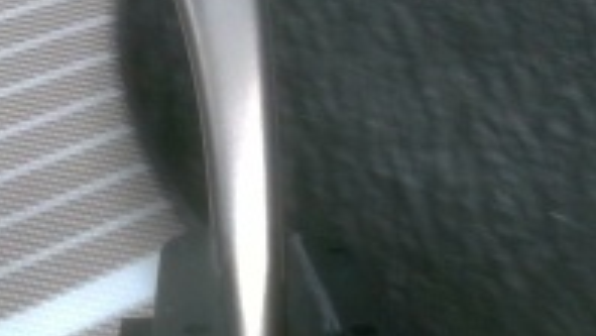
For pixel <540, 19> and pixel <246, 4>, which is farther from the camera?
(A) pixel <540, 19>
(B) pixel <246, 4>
A
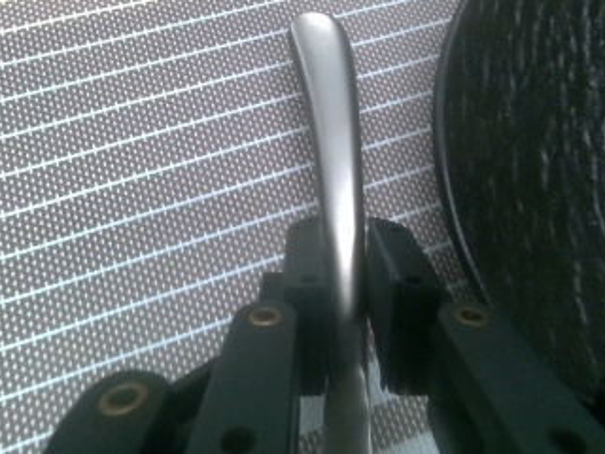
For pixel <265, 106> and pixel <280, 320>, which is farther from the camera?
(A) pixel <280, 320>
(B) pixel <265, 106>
B
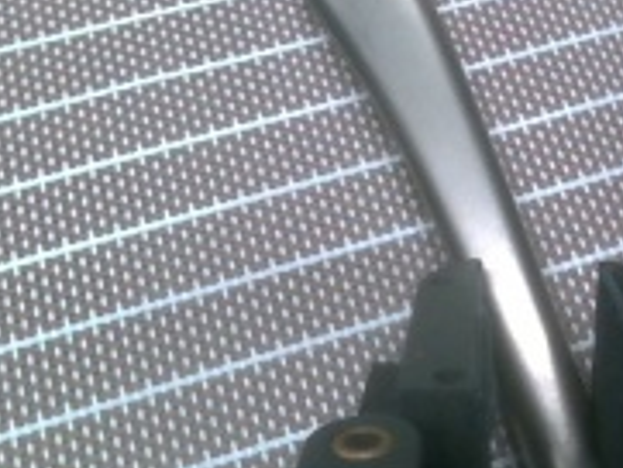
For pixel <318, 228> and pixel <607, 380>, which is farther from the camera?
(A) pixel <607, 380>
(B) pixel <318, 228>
B
